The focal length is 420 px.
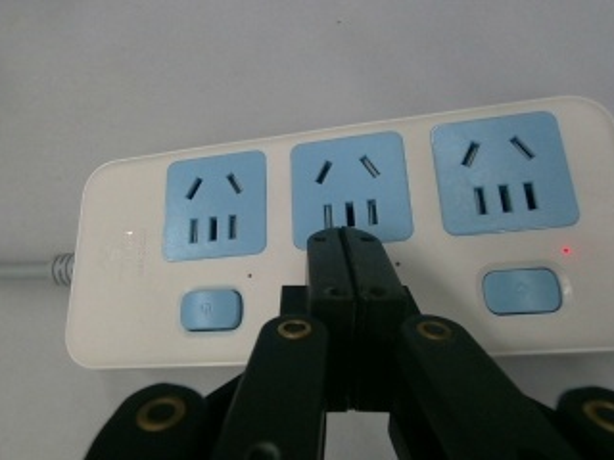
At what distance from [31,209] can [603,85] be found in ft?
0.76

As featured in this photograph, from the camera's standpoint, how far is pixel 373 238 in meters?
0.11

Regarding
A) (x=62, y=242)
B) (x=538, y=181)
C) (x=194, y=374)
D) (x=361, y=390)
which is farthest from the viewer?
(x=62, y=242)

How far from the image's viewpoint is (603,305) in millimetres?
102

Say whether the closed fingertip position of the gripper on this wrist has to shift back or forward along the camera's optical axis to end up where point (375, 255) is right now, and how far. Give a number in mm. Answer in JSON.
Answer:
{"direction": "back", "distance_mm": 28}

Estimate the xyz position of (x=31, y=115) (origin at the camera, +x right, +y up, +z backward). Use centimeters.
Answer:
(-13.5, 5.6, -20.0)

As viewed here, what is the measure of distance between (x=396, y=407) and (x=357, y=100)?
4.87 inches

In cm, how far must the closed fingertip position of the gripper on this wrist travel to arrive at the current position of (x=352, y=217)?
1.6

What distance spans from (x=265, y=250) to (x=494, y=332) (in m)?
0.07

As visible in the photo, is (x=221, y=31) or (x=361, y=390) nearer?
(x=361, y=390)

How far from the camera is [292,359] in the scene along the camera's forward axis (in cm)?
6.2

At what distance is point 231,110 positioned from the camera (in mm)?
175

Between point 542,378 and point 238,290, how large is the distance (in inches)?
3.59

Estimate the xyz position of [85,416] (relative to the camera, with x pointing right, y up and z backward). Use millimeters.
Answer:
(-81, -68, -150)

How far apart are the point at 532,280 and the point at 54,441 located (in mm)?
168

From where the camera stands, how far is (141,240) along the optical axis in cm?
13.2

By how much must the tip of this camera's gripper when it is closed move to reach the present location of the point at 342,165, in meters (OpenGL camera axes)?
(0.005, 0.026, -0.013)

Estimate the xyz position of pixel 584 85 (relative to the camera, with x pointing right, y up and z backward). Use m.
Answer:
(0.097, 0.051, -0.147)

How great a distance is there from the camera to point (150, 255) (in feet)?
0.43

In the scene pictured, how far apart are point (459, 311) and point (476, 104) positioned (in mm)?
84

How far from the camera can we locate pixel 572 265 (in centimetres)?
10.6

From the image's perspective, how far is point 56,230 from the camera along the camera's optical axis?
177 millimetres

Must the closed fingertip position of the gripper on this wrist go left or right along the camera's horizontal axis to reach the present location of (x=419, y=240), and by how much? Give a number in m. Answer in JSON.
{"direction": "right", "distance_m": 0.025}

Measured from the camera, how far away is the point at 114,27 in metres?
0.20

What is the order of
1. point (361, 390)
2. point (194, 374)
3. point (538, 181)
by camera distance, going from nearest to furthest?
point (361, 390), point (538, 181), point (194, 374)

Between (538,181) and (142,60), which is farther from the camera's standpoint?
(142,60)

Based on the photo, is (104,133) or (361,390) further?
(104,133)
